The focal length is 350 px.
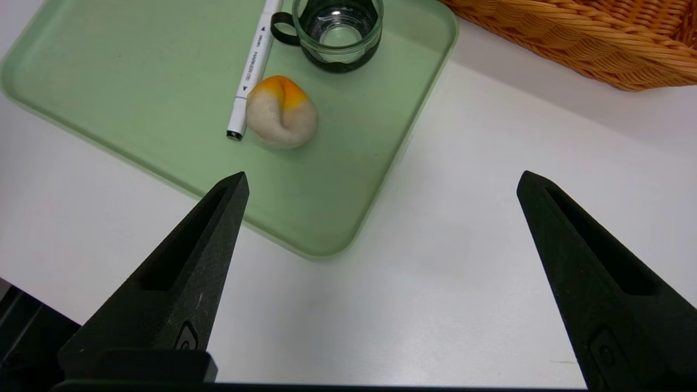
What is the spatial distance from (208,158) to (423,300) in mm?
230

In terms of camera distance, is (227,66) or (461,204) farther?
(227,66)

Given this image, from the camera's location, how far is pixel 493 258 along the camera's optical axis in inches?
11.94

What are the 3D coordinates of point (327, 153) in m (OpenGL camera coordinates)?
(-0.022, 0.041, -0.323)

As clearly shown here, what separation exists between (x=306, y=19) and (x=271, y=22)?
0.03 m

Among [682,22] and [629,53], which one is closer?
[629,53]

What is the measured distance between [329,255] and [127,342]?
24.9 cm

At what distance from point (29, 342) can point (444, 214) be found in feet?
1.63

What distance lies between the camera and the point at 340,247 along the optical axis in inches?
12.12

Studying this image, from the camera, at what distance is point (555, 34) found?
0.941 ft

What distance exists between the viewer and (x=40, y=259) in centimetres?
31.4

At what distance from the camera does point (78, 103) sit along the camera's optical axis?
33.8cm

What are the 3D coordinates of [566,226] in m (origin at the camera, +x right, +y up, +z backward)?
(0.054, -0.007, -0.088)

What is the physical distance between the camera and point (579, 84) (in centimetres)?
33.0

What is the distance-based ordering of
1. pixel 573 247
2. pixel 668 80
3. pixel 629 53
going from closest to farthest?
pixel 573 247
pixel 629 53
pixel 668 80

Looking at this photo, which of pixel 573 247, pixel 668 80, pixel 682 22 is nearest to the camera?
pixel 573 247

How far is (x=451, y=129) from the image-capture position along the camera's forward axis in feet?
1.07

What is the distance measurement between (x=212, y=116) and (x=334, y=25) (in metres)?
0.14

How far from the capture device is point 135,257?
312 millimetres

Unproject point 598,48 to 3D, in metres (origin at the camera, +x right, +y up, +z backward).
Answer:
(0.194, 0.118, -0.275)

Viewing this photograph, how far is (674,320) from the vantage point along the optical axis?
0.06m

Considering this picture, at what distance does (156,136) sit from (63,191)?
0.10m

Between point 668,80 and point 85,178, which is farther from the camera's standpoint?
point 85,178
